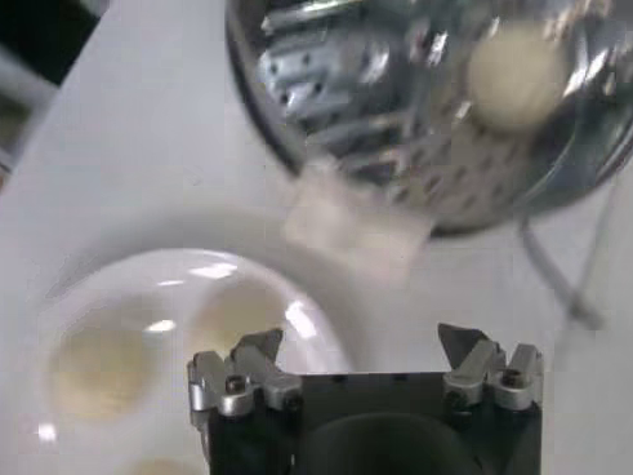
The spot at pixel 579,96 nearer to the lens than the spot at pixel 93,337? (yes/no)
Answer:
Yes
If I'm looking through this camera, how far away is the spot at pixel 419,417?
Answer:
132 mm
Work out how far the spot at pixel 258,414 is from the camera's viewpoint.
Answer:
146 mm
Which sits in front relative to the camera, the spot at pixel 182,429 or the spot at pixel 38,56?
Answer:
The spot at pixel 182,429
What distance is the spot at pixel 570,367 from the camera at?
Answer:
448 mm
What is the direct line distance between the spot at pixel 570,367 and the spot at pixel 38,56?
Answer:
1046 mm
